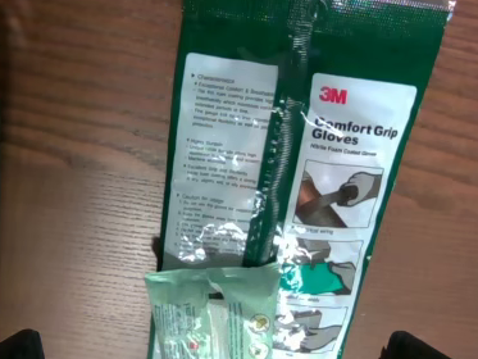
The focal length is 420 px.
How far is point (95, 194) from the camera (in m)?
0.260
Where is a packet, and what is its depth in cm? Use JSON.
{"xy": [306, 54], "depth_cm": 22.4}
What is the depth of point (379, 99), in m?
0.232
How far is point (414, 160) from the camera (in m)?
0.253
